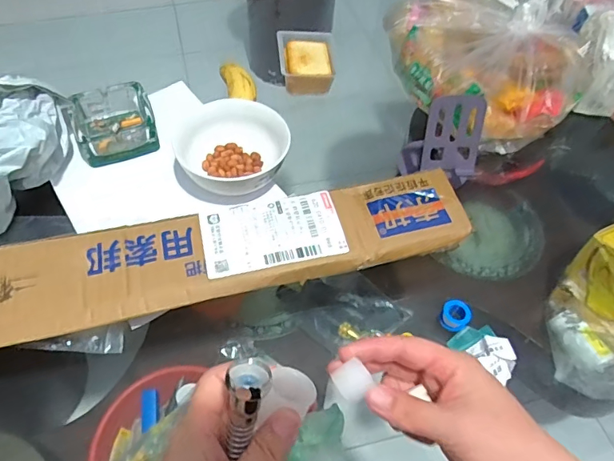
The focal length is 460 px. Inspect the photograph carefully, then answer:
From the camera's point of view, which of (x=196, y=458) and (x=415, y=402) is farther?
(x=415, y=402)

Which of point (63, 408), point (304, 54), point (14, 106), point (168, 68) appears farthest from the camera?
point (168, 68)

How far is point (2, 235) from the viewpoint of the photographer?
46.4cm

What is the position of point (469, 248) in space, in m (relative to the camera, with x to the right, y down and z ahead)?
(0.246, 0.027, 0.719)

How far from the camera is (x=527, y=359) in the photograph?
67.2 cm

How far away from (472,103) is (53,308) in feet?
1.444

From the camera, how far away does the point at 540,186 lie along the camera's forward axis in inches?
29.32

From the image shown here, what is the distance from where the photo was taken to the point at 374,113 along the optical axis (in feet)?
3.890

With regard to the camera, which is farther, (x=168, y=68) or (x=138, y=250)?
(x=168, y=68)

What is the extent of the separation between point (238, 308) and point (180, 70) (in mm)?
981

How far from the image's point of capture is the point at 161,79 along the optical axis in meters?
1.310

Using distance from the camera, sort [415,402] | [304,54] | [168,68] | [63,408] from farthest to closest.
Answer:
[168,68], [63,408], [304,54], [415,402]

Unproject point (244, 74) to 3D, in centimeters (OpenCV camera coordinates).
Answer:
(-8.1, -20.1, 59.4)

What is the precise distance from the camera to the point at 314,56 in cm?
60.8

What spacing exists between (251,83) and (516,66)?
318 mm

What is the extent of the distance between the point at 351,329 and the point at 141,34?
122.3 cm

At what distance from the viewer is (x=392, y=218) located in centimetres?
44.7

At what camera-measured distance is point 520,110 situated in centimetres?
54.6

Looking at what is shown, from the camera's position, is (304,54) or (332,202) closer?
(332,202)

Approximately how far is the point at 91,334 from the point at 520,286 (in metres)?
0.557

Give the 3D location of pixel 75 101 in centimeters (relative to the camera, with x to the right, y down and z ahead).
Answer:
(-27.5, -15.4, 53.7)

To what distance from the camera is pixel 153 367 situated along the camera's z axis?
1.944ft

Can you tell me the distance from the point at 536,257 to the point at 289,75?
1.439ft
